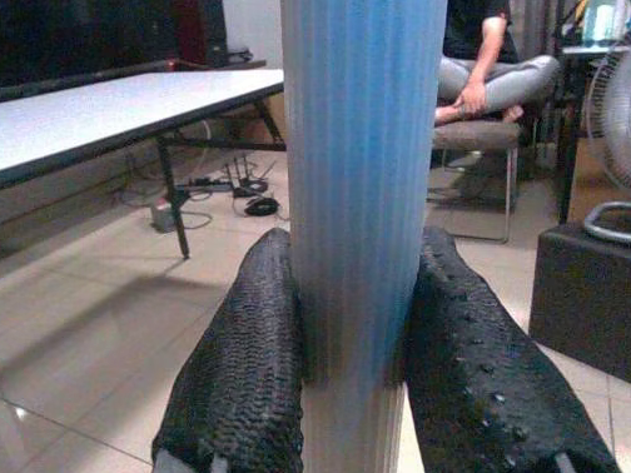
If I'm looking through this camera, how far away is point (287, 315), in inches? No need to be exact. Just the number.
3
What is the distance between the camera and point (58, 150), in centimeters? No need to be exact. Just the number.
74
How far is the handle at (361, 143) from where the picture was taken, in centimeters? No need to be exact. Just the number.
7
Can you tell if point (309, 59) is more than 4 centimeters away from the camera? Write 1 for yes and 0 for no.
1
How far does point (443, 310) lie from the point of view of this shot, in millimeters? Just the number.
73
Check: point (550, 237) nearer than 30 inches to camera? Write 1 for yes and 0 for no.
0
